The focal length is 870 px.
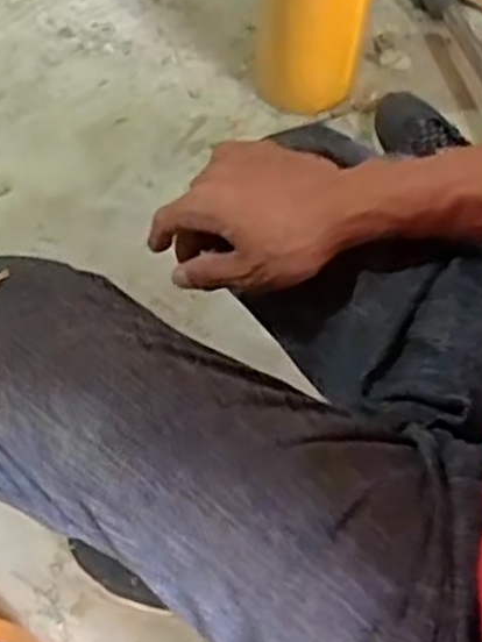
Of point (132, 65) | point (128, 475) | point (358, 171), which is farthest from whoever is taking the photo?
point (132, 65)

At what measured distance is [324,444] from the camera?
1.429 ft

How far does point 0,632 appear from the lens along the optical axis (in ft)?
2.51

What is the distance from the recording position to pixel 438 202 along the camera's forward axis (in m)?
0.51

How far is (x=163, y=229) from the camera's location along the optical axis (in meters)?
0.59

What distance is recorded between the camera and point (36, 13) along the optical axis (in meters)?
1.21

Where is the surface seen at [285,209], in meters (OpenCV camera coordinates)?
(0.027, -0.067, 0.533)

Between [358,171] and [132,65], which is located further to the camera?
[132,65]

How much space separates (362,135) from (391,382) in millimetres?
667

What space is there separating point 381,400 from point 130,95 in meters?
0.74

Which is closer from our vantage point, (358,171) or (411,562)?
(411,562)

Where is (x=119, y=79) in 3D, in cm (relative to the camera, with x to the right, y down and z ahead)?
(-16.3, -32.1, 116.3)

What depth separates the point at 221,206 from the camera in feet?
1.79

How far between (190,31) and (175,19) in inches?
1.44

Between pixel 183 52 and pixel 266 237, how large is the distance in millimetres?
713

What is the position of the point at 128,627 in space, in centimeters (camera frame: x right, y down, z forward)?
(-10.7, 29.3, 81.6)

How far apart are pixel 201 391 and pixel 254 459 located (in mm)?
42

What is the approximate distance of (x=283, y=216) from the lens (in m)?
0.53

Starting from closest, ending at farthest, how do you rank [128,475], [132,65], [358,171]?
[128,475]
[358,171]
[132,65]

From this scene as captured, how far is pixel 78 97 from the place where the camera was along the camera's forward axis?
1147mm

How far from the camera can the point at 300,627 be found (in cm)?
40.6

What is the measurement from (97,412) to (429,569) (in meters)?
0.17
